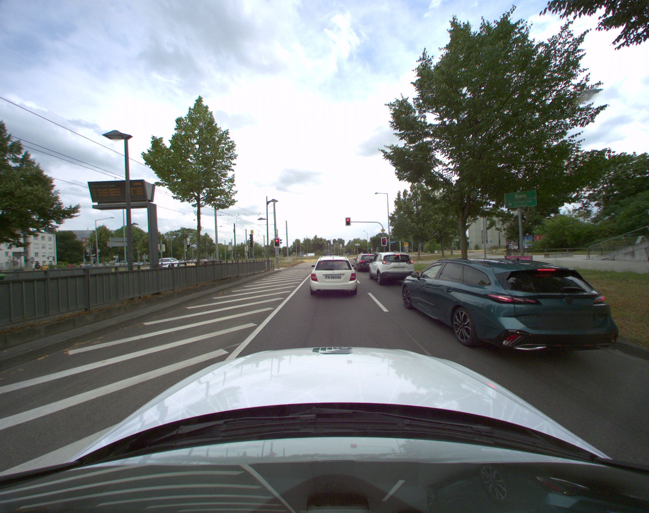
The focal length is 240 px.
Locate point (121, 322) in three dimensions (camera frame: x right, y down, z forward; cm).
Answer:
(-451, 143, 528)

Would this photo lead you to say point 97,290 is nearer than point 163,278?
Yes

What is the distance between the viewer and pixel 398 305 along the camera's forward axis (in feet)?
23.6

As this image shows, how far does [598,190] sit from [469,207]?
70352mm

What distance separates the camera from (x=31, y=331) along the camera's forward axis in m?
4.12

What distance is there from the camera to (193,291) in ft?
29.5

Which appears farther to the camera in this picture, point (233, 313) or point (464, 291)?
point (233, 313)

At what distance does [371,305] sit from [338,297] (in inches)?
63.9

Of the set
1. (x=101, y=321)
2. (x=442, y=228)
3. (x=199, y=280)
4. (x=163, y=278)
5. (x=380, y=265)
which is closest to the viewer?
(x=101, y=321)

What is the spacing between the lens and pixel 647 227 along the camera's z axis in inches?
1283

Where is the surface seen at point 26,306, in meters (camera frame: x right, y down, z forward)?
(-5.24, 0.88, 4.20)

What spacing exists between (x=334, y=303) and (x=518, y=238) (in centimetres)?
6001

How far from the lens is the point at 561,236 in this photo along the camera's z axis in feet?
135

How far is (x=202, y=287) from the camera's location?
9.65 meters

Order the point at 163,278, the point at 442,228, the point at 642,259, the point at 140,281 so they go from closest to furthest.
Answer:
the point at 140,281, the point at 163,278, the point at 642,259, the point at 442,228

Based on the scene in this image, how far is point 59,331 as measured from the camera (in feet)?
14.9

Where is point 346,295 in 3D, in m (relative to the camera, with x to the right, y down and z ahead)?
(0.65, 1.44, 8.83)

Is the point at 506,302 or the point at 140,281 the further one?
the point at 140,281

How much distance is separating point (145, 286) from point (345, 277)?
6007 mm

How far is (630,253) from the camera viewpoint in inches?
643

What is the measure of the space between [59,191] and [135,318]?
3236 centimetres

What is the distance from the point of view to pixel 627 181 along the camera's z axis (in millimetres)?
48059

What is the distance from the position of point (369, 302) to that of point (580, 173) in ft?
23.8
